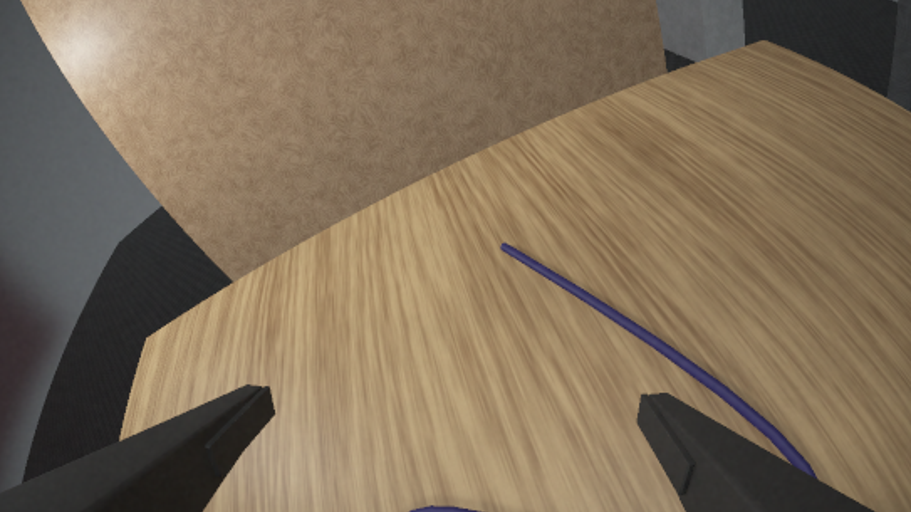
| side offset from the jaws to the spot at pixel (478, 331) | Right by 0.5 cm |
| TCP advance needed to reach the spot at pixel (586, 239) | 16.2 cm |
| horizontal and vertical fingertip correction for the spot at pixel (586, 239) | Right by 7.2 cm, up by 2.5 cm |
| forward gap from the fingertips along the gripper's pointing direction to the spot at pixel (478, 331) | 13.2 cm |
